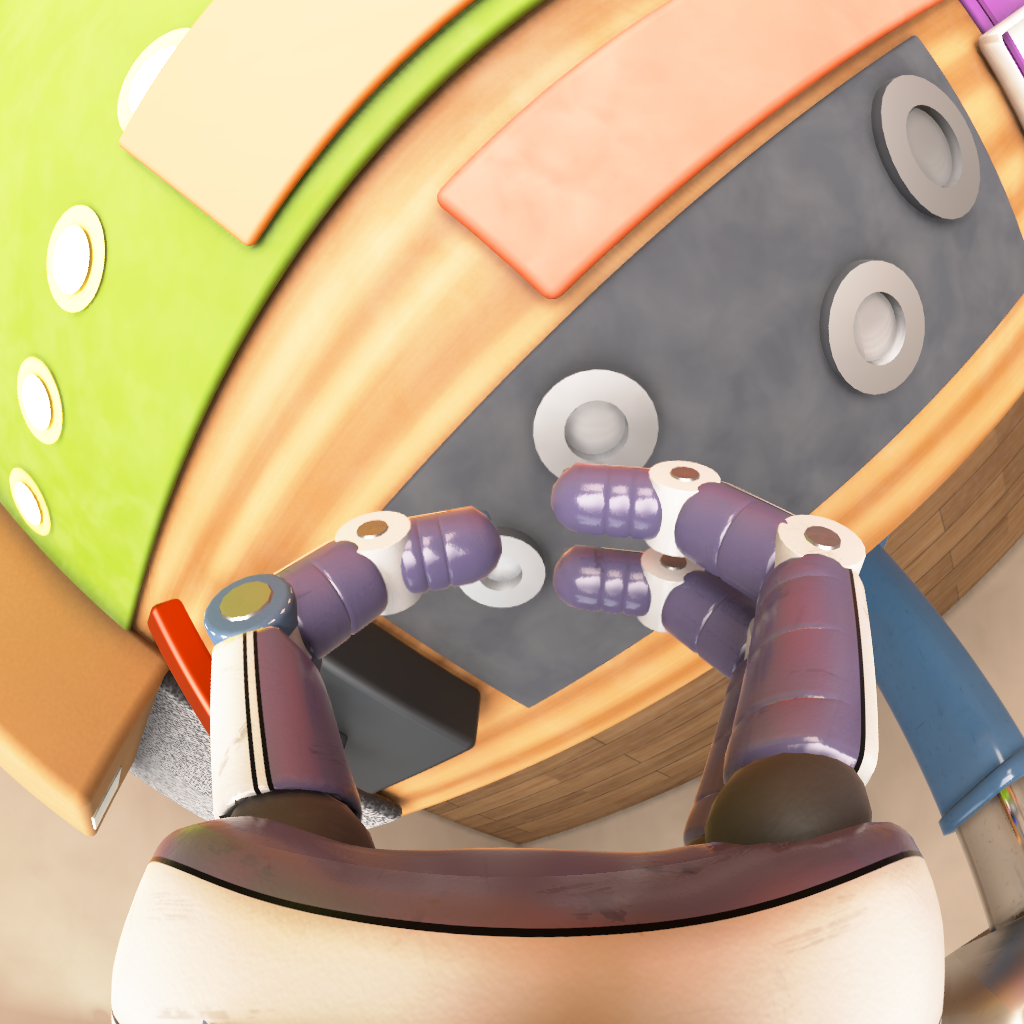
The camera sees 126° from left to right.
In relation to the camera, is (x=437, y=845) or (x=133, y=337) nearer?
(x=133, y=337)

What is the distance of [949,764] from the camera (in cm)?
35.8

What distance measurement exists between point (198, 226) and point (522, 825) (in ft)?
8.574

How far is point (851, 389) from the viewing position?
0.724ft

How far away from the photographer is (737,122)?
14.8 centimetres

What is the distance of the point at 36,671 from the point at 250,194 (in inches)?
17.32

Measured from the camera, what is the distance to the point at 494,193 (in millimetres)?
178

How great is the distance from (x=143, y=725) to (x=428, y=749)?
395 mm

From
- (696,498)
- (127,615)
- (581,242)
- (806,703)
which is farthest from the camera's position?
(127,615)

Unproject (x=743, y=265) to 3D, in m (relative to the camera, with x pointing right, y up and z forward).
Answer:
(0.118, 0.126, 0.194)

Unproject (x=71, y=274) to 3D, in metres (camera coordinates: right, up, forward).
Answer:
(-0.294, 0.159, 0.180)

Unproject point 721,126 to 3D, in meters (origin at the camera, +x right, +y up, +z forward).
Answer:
(0.099, 0.183, 0.151)

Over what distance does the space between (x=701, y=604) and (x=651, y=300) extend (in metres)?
0.172

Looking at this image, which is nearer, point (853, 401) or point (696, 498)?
point (696, 498)

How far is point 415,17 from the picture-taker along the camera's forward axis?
0.402 ft

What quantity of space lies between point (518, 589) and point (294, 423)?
172mm

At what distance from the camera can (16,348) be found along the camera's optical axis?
205mm

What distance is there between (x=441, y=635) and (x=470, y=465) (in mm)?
137

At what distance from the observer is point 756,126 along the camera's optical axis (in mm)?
158

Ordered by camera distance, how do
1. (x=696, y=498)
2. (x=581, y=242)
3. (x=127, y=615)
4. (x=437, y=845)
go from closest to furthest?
(x=696, y=498) < (x=581, y=242) < (x=127, y=615) < (x=437, y=845)

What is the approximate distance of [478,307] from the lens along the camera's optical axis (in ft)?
0.723

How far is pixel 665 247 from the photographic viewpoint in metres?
0.194
